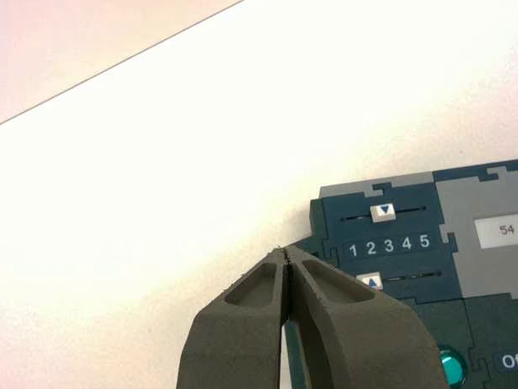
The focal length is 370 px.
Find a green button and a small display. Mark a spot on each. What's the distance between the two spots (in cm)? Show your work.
Green button: pixel (452, 359), depth ≈ 27.9 cm
Small display: pixel (507, 230), depth ≈ 30.5 cm
Offset across the image ≈ 11.4 cm
Depth offset = 30.5 - 27.9 = 2.6 cm
Total distance = √(offset across the image² + depth offset²) = √(11.4² + 2.6²) = 11.7 cm
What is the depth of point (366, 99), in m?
0.441
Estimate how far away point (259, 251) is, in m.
0.410
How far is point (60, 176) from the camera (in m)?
0.464
